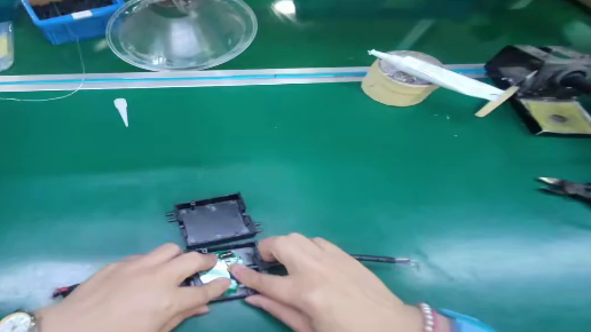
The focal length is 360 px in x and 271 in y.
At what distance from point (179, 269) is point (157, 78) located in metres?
0.329

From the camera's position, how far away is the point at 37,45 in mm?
441

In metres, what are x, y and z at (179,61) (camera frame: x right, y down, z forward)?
(-0.150, -0.182, 0.433)

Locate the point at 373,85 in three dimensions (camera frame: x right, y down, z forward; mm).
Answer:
(95, -137, 487)

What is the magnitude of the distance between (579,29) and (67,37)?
1.022 meters

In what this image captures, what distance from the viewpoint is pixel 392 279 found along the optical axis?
371 mm

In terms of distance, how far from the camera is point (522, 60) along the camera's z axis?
0.573m

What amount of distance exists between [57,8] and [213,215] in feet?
1.544

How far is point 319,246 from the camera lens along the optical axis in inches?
12.54

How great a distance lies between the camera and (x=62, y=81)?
15.37 inches

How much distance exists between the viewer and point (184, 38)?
1.413 feet

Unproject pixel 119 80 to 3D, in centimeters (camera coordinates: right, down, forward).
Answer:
(-23.0, -14.9, 42.2)

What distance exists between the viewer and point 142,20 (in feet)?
1.315

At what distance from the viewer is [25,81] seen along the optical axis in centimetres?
37.8

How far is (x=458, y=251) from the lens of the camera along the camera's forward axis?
41.0 cm
